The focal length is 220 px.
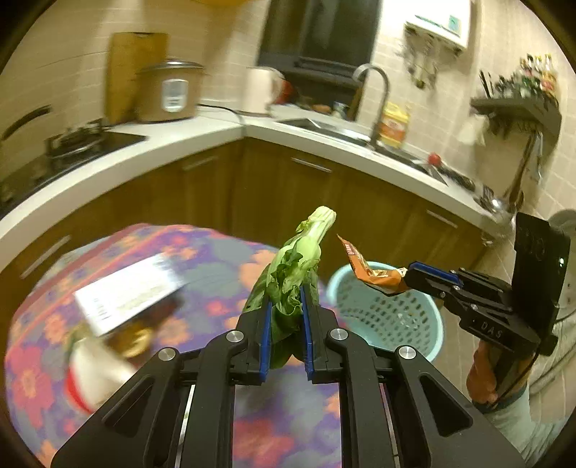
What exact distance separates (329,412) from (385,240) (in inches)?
27.37

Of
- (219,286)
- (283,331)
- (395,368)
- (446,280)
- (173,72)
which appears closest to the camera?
(395,368)

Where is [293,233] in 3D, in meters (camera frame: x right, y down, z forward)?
(0.025, -0.016, 0.931)

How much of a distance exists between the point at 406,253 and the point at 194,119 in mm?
959

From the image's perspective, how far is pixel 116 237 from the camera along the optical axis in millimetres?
325

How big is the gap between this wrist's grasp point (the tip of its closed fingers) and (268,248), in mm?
257

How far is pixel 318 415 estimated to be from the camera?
0.186 meters

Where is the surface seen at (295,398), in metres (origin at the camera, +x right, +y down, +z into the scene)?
(0.009, 0.180, 0.200)

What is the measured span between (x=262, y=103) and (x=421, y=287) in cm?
98.1

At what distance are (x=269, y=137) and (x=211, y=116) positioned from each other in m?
0.282

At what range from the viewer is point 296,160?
752mm

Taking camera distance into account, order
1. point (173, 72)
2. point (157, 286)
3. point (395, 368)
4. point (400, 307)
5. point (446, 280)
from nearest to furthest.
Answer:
1. point (395, 368)
2. point (446, 280)
3. point (157, 286)
4. point (400, 307)
5. point (173, 72)

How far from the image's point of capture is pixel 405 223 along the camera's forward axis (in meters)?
0.708

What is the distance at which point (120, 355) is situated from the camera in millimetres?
163

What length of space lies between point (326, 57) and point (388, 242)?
3.684ft

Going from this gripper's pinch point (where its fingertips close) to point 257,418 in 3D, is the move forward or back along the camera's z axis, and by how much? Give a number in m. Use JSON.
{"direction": "forward", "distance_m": 0.045}

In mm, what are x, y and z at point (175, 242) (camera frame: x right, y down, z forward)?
(-193, 9, 348)

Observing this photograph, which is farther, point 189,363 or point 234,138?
point 234,138

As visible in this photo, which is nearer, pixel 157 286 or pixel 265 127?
pixel 157 286

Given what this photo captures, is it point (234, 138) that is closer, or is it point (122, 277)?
point (122, 277)

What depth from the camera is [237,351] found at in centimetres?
7.2

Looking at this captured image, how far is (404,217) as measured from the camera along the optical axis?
2.298ft

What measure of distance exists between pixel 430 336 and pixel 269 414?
372 millimetres

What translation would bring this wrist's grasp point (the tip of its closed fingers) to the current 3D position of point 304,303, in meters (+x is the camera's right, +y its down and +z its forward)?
(0.008, -0.004, -0.029)

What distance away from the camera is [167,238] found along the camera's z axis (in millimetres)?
352

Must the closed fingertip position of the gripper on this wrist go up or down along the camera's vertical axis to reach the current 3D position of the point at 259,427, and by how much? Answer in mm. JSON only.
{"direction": "down", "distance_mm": 164}

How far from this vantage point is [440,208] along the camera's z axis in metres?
0.621
